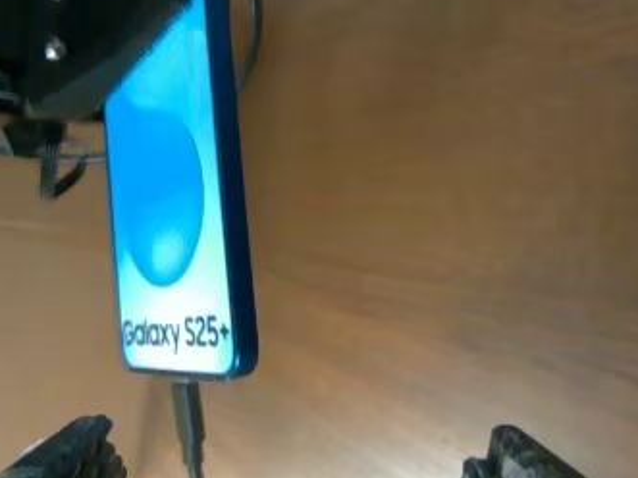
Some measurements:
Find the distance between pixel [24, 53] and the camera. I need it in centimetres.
about 21.6 centimetres
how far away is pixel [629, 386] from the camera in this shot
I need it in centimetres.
about 30.0 centimetres
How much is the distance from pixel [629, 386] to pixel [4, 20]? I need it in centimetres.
about 30.9 centimetres
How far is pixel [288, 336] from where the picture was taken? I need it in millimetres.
about 593 millimetres
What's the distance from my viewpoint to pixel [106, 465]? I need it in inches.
about 3.7 inches
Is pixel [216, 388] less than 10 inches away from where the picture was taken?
nope
